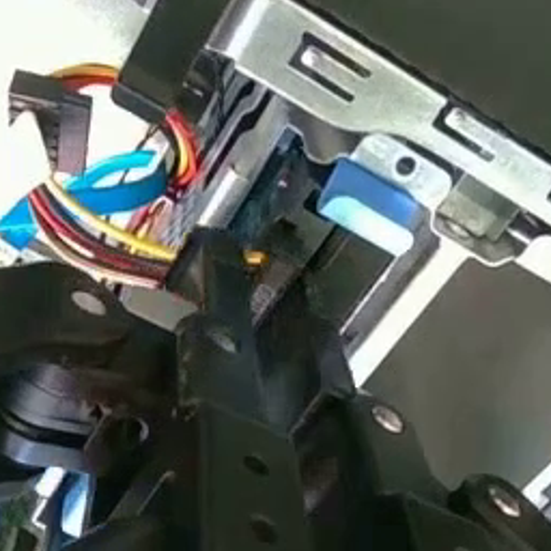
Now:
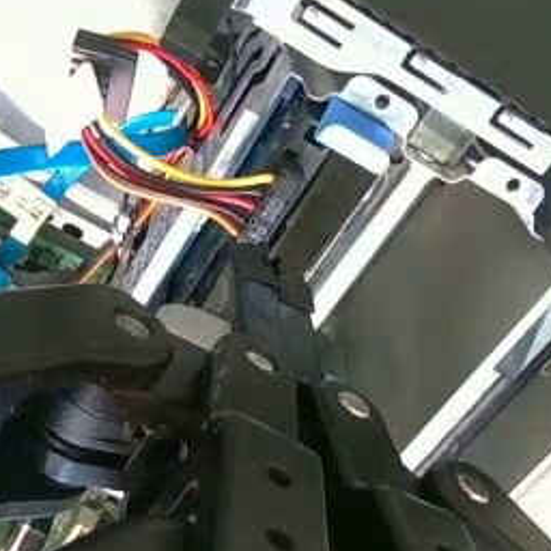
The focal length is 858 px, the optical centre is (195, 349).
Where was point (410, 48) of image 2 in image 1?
[444, 102]
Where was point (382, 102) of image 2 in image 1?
[405, 166]
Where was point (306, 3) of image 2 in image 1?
[306, 42]
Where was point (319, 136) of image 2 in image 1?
[323, 207]
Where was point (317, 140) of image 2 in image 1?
[320, 212]
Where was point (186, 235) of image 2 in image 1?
hidden
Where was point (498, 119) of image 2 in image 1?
out of view
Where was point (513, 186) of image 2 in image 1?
out of view
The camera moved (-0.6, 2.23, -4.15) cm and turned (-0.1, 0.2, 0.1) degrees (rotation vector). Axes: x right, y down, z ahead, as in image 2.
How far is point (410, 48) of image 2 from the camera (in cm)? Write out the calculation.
In image 1: (444, 102)
Lens distortion: small
With the camera's turn undone = (444, 102) rotated by (0.1, -0.2, -0.1) degrees = (440, 100)
Disparity in y = 100 - 48 = 52 px
Pixels from centre = 100 - 349 = -249 px
Depth = (focal length * move down - pixels from centre * move ahead) / disparity = (858 * 2.23 - (-249) * (-4.15)) / 52 = (1913.34 - 1033.35) / 52 = 879.99 / 52 = 16.9 cm
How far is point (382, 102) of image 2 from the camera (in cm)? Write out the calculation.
In image 1: (405, 166)
Lens distortion: small
With the camera's turn undone = (405, 166) rotated by (0.1, -0.2, -0.1) degrees = (402, 164)
Disparity in y = 164 - 102 = 62 px
Pixels from centre = 164 - 349 = -185 px
Depth = (focal length * move down - pixels from centre * move ahead) / disparity = (858 * 2.23 - (-185) * (-4.15)) / 62 = (1913.34 - 767.75) / 62 = 1145.59 / 62 = 18.5 cm
